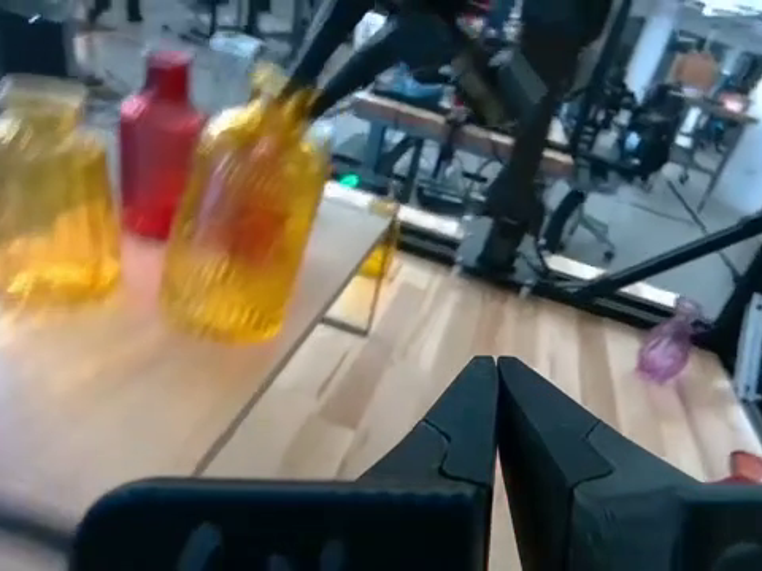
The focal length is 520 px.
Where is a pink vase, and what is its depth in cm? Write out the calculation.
Location: (664, 354)
Opposite edges: (649, 380), (693, 301)
Apparent size = sqrt((693 - 649)**2 + (380 - 301)**2) = 90 px
Physical size ~ 11.6 cm
Depth = focal length * physical size / apparent size = 520 * 11.6 / 90 = 67.0 cm
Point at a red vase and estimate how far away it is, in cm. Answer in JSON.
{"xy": [159, 118], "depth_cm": 32.2}
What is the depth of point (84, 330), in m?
0.274
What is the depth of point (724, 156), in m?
4.860
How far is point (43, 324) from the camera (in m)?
0.270
